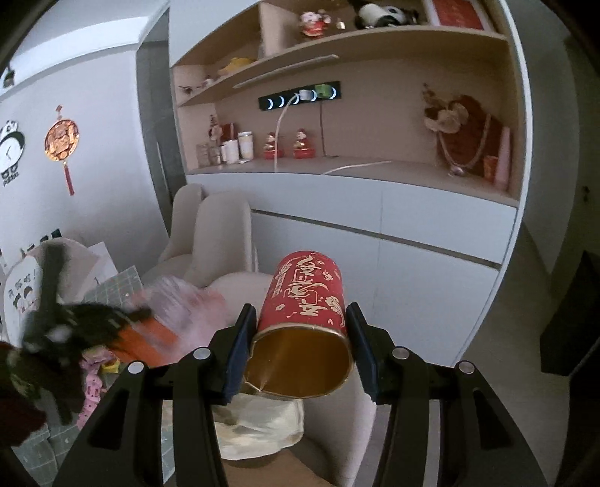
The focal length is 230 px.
Which of these two is further from the camera: the spot at 328,366, the spot at 119,250?
=> spot at 119,250
How far back from the lens is the spot at 279,132? Report lengths in inches. Leave out the unit.
=> 43.4
What is the true 3D distance from the spot at 496,197 to the red paper tube near 306,299? Report lengths in inches. Leave out the unit.
=> 24.9
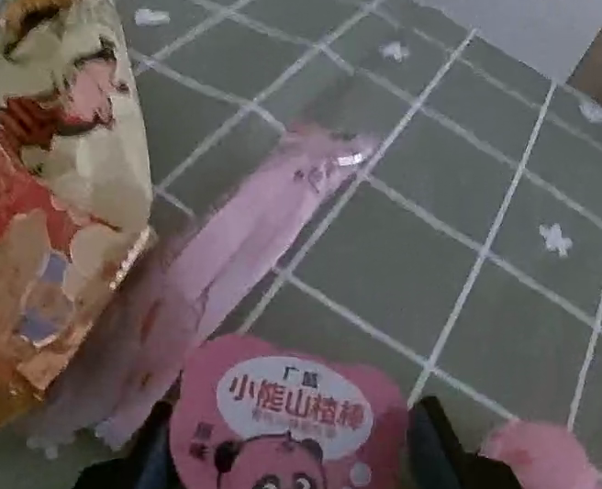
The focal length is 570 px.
Which of these two is further from the camera: the pink panda wrapper near 280,483, the spot at 523,98?
=> spot at 523,98
How far back from the lens is the table near 528,337? Report lengths in inches. Leave out the unit.
=> 6.5
What is the true 3D distance from the pink panda wrapper near 280,483 to the spot at 312,230? Report lengths in inches. Leave out the unit.
=> 3.3
